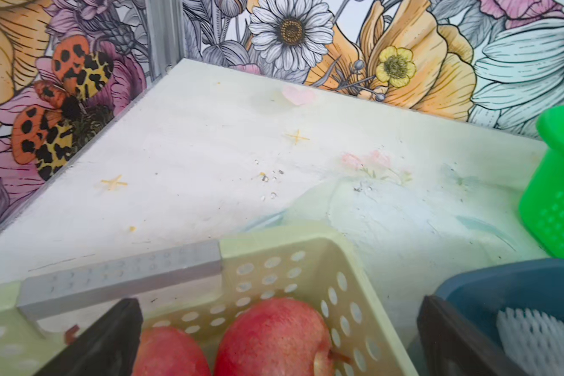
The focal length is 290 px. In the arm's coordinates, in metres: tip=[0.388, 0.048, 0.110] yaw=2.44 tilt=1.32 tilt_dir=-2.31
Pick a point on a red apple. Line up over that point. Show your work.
Red apple: pixel (273, 362)
Where the gripper would land: (267, 363)
Error right in the image: about 0.003 m
Error up in the image: about 0.000 m
Image right, in the arm's axes = (cos(yaw), sin(yaw)) = (cos(2.44), sin(2.44)) = (-0.764, 0.645)
Image up, in the arm's axes = (-sin(yaw), cos(yaw)) = (-0.645, -0.764)
Move = error right * image right + error up * image up = 0.003 * (-0.764, 0.645) + 0.000 * (-0.645, -0.764) = (-0.002, 0.002) m
Target = tip + move = (0.388, 0.048) + (-0.002, 0.002) = (0.386, 0.050) m
Distance to move = sqrt((-0.002)^2 + 0.002^2) = 0.003 m
Lined up before moving (within 0.02 m)? 0.003 < 0.02, so yes
